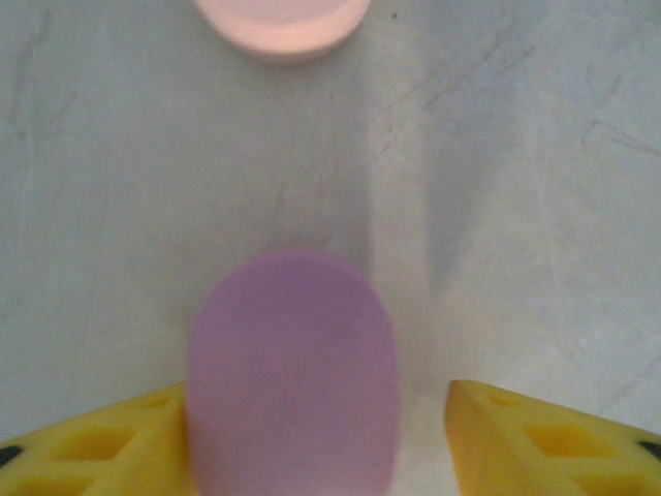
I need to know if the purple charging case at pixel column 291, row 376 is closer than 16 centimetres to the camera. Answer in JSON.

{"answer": true}

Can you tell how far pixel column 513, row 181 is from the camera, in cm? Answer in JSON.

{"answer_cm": 9.8}

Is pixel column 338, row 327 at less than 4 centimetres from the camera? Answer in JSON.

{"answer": false}

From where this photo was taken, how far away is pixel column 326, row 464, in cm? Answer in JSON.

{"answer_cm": 6.5}

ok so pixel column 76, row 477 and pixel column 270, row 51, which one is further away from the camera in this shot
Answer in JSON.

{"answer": "pixel column 270, row 51"}

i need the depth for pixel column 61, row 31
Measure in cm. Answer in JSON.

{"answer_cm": 9.1}

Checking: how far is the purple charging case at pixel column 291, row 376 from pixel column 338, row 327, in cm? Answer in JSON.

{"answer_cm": 1.1}

